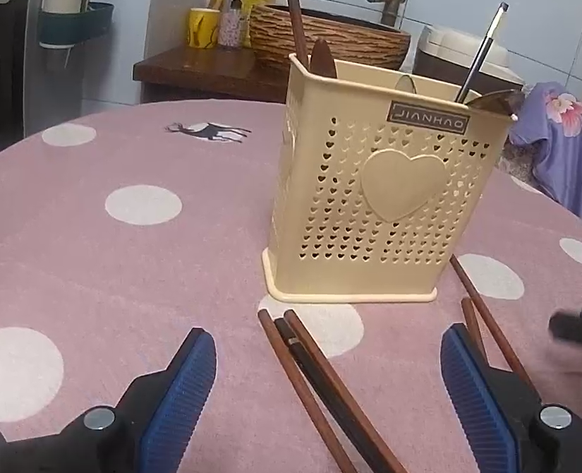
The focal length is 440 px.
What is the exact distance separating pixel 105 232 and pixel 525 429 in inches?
12.83

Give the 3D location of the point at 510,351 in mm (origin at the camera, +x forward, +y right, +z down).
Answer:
(281, 159, 86)

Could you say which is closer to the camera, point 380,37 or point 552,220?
point 552,220

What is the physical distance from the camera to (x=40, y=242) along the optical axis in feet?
0.985

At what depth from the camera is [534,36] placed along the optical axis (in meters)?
1.095

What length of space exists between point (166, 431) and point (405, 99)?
0.671 ft

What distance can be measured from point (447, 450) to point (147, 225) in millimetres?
278

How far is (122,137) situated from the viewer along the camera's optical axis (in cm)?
48.5

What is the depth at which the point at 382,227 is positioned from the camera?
0.276 meters

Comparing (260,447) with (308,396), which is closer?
(260,447)

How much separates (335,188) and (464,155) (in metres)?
0.085

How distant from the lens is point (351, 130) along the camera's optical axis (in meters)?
0.232

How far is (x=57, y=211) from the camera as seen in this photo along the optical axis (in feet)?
1.105

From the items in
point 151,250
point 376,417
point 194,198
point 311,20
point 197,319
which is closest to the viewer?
point 376,417

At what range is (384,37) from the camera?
0.819 m

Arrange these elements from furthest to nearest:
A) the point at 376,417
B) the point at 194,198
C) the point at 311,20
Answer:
the point at 311,20, the point at 194,198, the point at 376,417

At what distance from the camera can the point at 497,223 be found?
18.30 inches

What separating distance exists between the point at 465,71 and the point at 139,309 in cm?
74.2

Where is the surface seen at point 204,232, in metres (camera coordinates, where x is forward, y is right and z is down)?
(0.353, -0.071, -0.003)

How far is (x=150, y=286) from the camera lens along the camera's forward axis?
0.938ft

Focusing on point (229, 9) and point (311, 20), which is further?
point (229, 9)

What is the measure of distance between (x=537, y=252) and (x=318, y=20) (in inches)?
24.32

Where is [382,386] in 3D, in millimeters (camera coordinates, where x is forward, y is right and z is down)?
(246, 54, 91)
